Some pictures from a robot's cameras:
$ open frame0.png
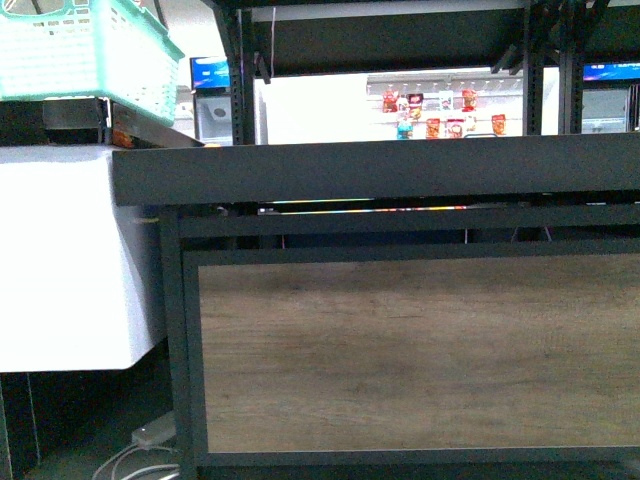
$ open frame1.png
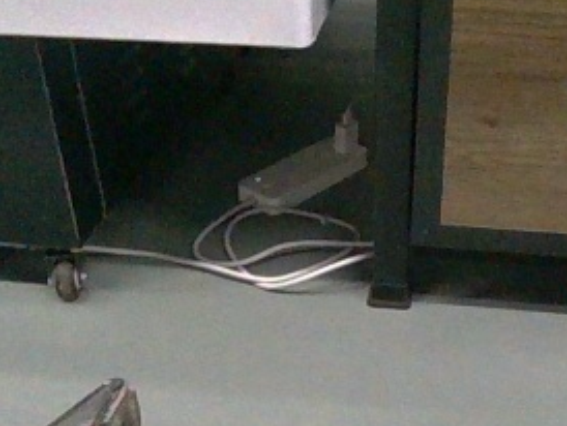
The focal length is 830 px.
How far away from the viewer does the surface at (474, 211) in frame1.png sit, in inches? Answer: 34.7
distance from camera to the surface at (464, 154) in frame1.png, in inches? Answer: 33.6
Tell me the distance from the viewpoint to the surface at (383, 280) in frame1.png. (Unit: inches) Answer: 37.7
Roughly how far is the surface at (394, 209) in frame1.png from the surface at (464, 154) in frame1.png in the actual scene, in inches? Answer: 4.1
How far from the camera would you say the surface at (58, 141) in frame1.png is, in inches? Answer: 37.7
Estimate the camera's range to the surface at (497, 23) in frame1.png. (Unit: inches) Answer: 30.6
